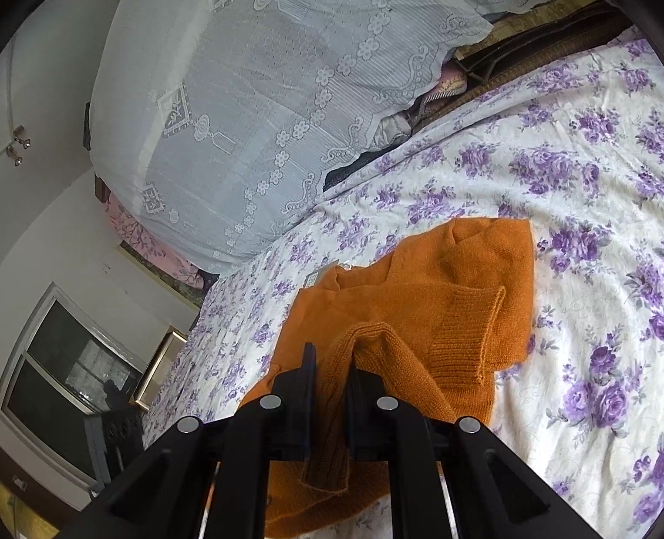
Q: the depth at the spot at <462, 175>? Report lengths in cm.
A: 27.5 cm or so.
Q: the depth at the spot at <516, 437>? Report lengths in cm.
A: 9.2 cm or so.
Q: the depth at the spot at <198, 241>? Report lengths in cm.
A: 103.8 cm or so.
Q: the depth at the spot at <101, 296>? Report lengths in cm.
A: 134.3 cm or so.
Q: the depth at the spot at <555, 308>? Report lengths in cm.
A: 12.3 cm or so.
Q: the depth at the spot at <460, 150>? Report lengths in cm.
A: 27.6 cm or so.
